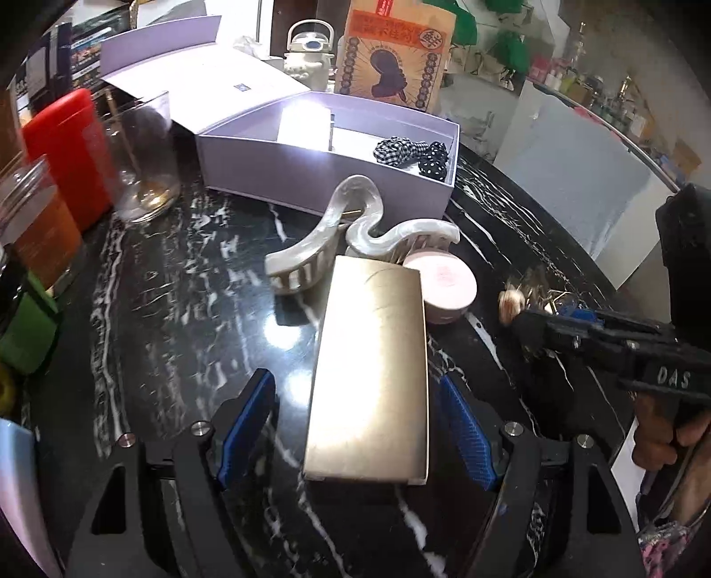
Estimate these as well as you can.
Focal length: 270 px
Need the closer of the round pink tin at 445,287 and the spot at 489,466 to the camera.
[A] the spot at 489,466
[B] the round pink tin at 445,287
A
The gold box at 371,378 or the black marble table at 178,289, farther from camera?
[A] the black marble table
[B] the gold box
A
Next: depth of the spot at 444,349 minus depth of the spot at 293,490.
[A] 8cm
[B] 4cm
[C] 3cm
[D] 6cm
D
